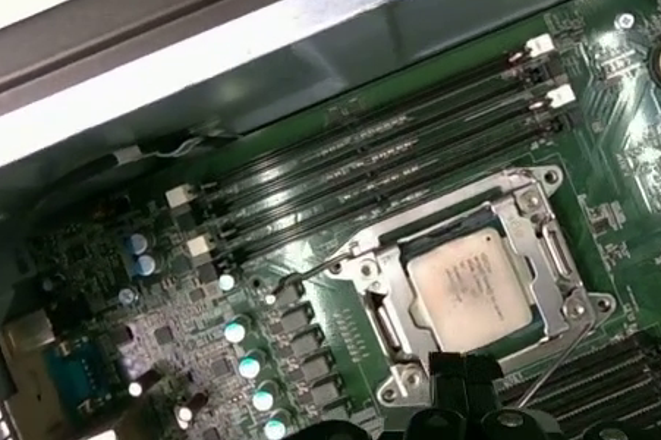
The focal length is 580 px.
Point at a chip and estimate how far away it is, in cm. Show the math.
Location: (472, 301)
Opposite edges: (446, 244), (490, 342)
Span in pixels = √((490 - 446)² + (342 - 244)²) = 107 px
Real span ≈ 4.2 cm
Distance from the camera = focal length · real span / span in pixels = 580 · 4.2 / 107 = 22.8 cm
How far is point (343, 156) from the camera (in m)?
0.232
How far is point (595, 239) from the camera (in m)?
0.234
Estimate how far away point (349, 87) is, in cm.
22.4
